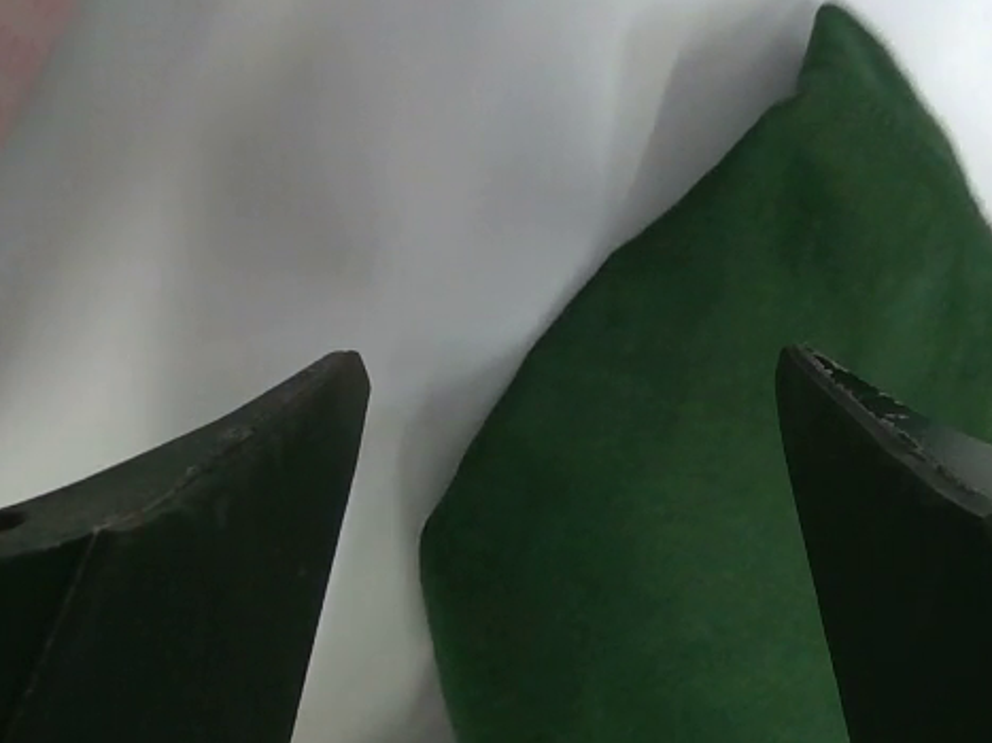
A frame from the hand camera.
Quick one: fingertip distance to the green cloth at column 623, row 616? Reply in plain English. Straight-line range from the fingertips to the green cloth at column 623, row 616: 0.066 m.
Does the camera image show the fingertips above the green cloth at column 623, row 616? Yes.
